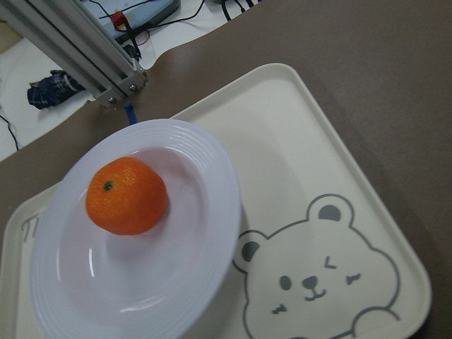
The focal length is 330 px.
The orange at pixel (126, 195) width?
1: 6.7 cm 2: 14.0 cm
=> 1: 6.7 cm
Estimate the true distance between the white round plate at pixel (142, 283) and the orange at pixel (126, 195).
1: 8.3 cm 2: 3.8 cm
=> 1: 8.3 cm
farther from camera: the cream bear tray at pixel (282, 141) or the orange at pixel (126, 195)?
1: the orange 2: the cream bear tray
=> 2: the cream bear tray
Range to the white round plate at pixel (142, 283)?
1: 13.9 cm 2: 28.8 cm 3: 6.7 cm 4: 59.9 cm
=> 2: 28.8 cm
